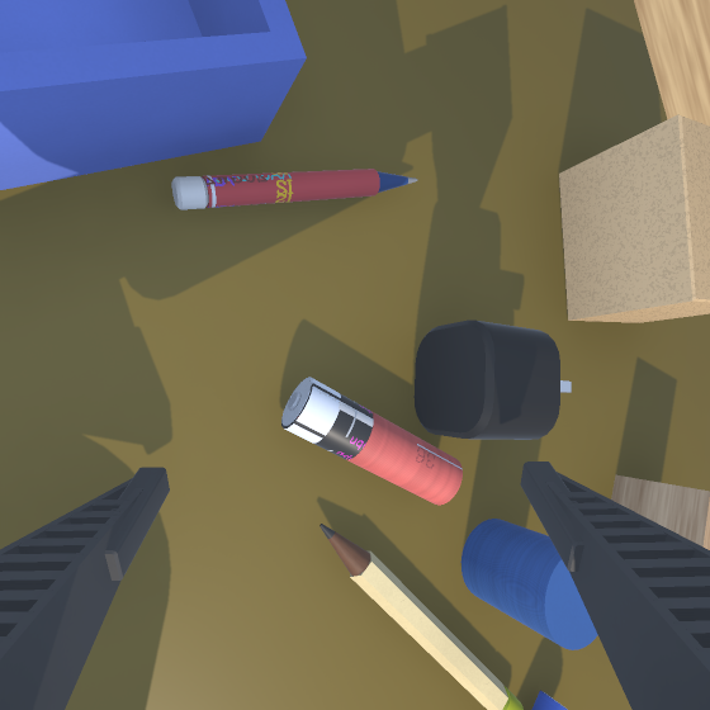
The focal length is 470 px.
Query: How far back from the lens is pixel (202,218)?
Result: ~149 mm
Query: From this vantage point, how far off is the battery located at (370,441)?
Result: ~150 mm
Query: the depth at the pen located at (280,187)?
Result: ~151 mm
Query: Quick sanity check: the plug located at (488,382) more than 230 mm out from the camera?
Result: No
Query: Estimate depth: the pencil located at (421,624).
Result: ~163 mm
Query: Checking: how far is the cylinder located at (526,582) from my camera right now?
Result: ~155 mm
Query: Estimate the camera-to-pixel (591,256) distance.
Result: ~208 mm
